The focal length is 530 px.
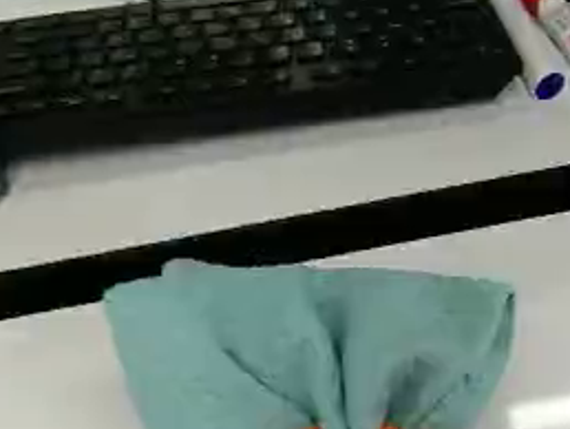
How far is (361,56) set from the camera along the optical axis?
31.7cm

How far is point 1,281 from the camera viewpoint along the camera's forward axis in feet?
0.949

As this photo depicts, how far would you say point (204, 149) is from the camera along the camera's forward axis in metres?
0.327

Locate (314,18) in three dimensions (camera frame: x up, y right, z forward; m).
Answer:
(0.109, 0.019, 0.346)

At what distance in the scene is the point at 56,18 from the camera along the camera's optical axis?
387 millimetres

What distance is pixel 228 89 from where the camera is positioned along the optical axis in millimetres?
312

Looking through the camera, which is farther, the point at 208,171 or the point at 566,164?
the point at 208,171

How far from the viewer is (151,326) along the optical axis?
0.186 metres

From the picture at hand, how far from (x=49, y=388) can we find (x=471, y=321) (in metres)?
0.192

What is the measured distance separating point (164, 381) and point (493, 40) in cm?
25.5

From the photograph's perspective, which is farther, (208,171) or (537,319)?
(208,171)

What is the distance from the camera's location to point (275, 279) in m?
0.182

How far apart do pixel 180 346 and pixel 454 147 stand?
192 mm

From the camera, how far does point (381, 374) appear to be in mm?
147

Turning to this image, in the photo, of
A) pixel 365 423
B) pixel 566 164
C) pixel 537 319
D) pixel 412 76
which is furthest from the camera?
pixel 412 76

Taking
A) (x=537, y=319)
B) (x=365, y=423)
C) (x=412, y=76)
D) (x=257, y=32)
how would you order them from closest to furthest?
1. (x=365, y=423)
2. (x=537, y=319)
3. (x=412, y=76)
4. (x=257, y=32)

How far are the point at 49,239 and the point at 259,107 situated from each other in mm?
132

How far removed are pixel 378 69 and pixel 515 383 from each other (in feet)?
0.594

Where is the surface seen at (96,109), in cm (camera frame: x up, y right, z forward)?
(5.1, -9.8, 31.5)

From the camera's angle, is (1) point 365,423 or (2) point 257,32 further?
(2) point 257,32

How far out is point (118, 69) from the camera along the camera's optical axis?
338 mm

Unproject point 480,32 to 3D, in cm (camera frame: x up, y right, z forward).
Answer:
(9.9, 11.0, 32.0)

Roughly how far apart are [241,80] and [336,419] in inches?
8.40
